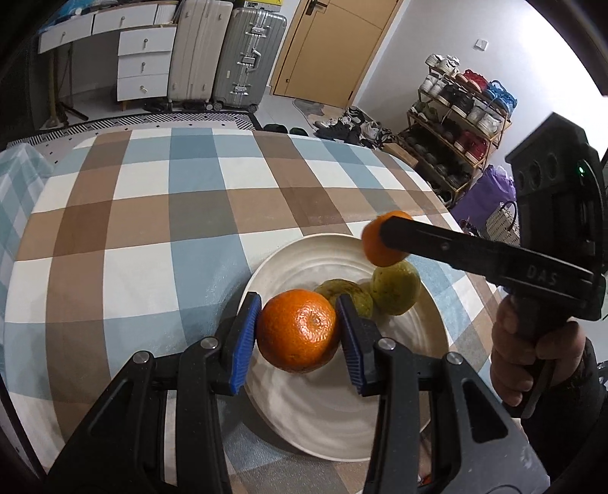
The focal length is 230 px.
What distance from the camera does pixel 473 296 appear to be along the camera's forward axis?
28.1cm

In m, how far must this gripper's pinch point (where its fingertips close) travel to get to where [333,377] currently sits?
0.08

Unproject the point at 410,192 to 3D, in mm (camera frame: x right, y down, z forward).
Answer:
(217, -88, 408)

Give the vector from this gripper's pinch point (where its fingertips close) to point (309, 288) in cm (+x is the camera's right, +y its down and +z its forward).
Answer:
(1.0, 0.8, 6.4)

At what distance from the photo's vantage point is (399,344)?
7.5 cm

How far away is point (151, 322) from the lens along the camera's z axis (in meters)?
0.14

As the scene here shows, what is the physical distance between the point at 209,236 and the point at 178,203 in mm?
54

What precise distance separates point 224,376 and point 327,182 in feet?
0.96

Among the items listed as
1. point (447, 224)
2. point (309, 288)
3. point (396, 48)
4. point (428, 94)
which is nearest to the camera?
point (309, 288)

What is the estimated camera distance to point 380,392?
0.07m

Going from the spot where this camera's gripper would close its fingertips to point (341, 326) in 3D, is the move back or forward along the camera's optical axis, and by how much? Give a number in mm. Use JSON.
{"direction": "back", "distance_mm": 27}

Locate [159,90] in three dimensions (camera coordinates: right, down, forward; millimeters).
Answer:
(-861, -920, 1051)

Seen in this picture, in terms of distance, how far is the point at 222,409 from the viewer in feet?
0.39

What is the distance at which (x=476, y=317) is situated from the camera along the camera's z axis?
0.836 feet

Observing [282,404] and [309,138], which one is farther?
[309,138]

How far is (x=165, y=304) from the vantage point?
0.15 meters

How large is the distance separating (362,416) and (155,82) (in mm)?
1662

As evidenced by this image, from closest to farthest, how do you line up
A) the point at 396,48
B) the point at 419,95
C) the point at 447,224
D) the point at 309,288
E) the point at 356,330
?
the point at 356,330, the point at 309,288, the point at 447,224, the point at 419,95, the point at 396,48

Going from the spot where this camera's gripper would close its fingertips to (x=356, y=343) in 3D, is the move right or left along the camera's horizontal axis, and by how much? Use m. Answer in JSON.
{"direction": "right", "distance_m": 0.023}

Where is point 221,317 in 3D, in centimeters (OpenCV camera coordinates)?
(-5.7, 5.9, 16.2)

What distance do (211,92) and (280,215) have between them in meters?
1.43

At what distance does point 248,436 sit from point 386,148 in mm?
1629

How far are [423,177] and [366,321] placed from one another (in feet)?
5.64

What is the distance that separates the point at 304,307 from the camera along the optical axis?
103 mm

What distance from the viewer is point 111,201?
0.18 m

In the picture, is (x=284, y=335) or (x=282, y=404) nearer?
(x=284, y=335)
